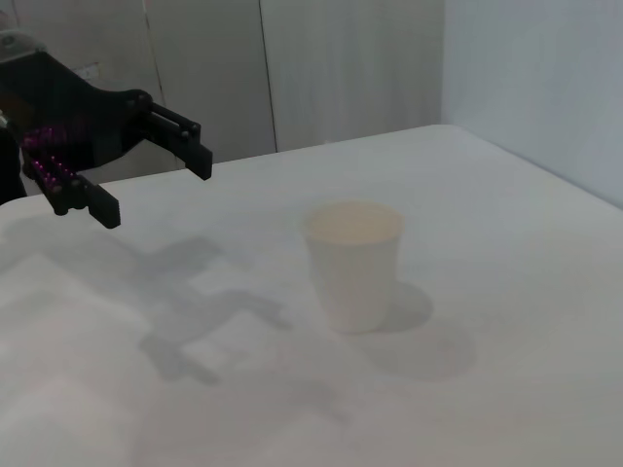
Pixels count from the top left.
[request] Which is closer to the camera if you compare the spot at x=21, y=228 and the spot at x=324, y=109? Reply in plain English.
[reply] Closer: the spot at x=21, y=228
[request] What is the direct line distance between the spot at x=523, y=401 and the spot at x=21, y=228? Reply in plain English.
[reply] 51.6 centimeters
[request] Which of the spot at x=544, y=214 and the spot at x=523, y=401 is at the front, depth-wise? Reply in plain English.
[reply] The spot at x=523, y=401 is nearer the lens.
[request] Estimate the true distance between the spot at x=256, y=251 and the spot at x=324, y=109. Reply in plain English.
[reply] roughly 83.4 centimeters
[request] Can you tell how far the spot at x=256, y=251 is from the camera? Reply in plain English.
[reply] About 55.8 centimeters from the camera.
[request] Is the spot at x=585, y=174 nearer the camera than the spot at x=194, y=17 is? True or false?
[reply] true
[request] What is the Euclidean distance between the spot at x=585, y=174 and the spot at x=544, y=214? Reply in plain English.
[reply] About 6.9 centimeters.
